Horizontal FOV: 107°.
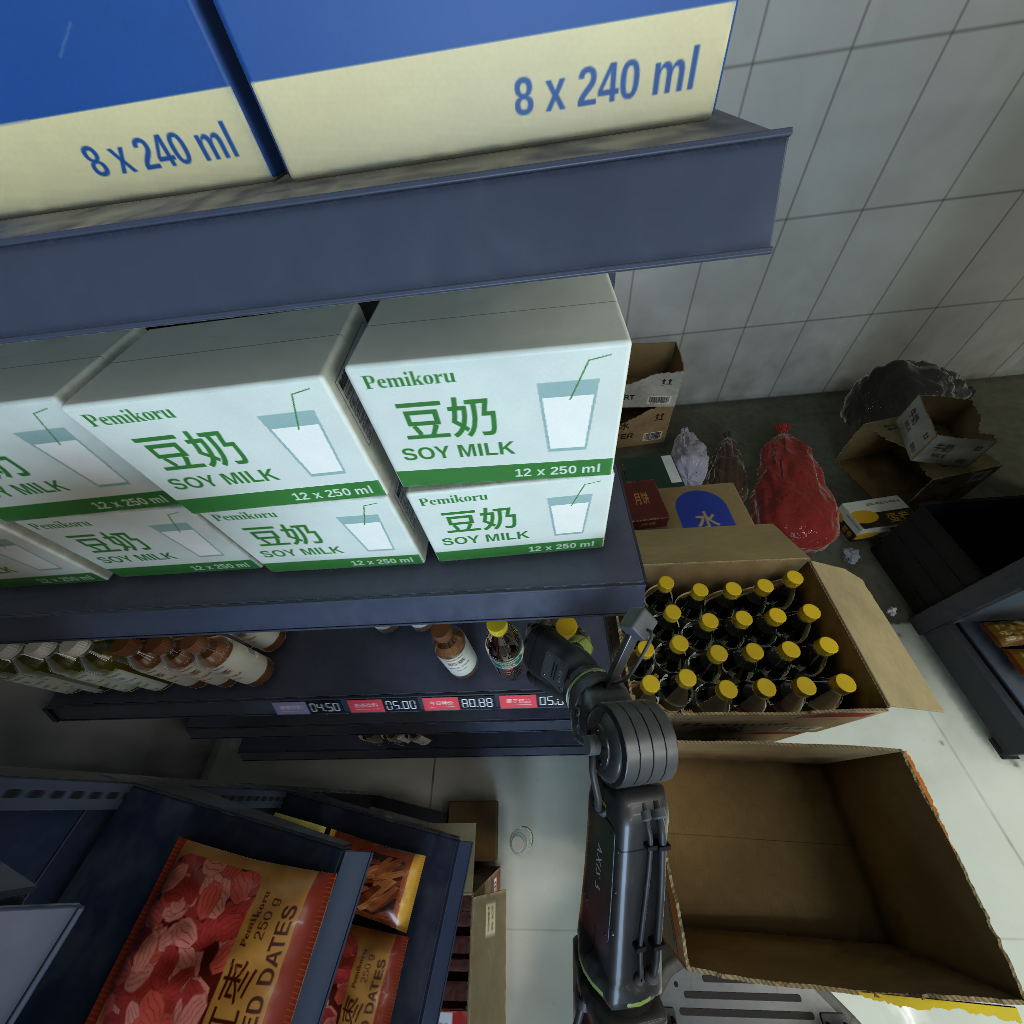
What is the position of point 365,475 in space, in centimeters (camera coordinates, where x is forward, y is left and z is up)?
(35.3, 13.8, 3.4)

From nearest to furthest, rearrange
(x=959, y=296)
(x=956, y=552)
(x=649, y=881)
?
(x=649, y=881) < (x=956, y=552) < (x=959, y=296)

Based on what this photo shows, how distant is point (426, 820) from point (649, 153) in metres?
1.509

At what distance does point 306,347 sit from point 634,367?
6.586ft

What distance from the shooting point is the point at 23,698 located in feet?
2.947

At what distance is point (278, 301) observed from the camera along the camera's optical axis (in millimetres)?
192

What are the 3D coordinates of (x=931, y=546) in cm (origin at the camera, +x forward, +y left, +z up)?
(132.6, -148.1, -12.2)

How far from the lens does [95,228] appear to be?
179 millimetres

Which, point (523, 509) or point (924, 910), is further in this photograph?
point (924, 910)

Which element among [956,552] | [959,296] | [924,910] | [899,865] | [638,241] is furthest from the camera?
[959,296]

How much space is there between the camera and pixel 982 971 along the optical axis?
0.501 meters

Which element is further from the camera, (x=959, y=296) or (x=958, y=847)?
(x=959, y=296)

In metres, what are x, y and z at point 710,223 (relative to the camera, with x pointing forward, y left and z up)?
(0.171, -0.090, 0.131)

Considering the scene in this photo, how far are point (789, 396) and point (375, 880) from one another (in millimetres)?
2790

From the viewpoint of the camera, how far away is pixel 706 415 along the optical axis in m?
2.200

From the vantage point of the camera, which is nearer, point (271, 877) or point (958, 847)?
point (271, 877)

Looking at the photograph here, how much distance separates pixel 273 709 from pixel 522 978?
0.971 m

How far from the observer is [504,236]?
17.6 cm

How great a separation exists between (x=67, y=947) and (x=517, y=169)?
2.799ft

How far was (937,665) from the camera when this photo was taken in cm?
130.0

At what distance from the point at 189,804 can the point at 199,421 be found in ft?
1.731

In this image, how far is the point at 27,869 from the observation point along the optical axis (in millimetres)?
430

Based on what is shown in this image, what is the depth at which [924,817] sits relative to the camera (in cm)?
57.8
